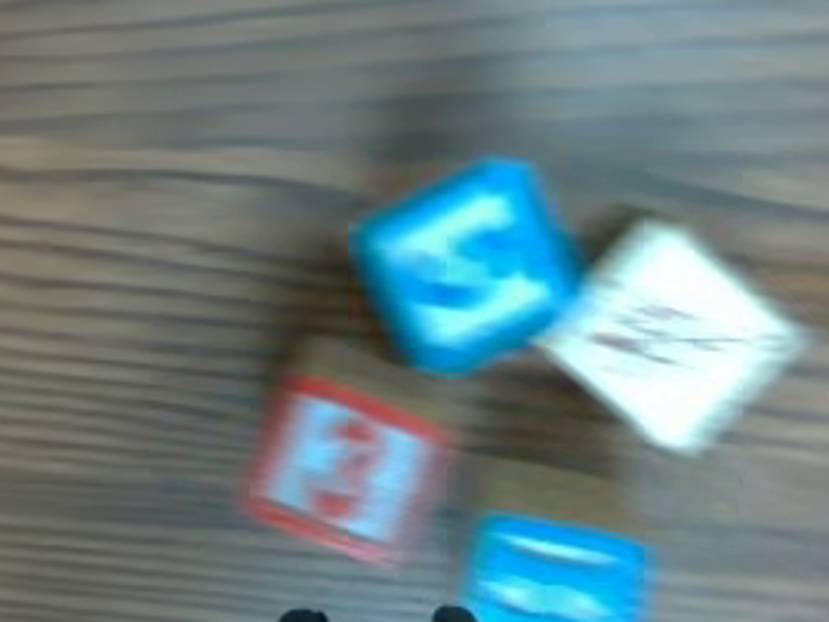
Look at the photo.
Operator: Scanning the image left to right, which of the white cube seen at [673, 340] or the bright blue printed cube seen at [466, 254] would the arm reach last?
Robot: The white cube.
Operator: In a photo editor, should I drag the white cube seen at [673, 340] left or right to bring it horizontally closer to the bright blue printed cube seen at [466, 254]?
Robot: Left.
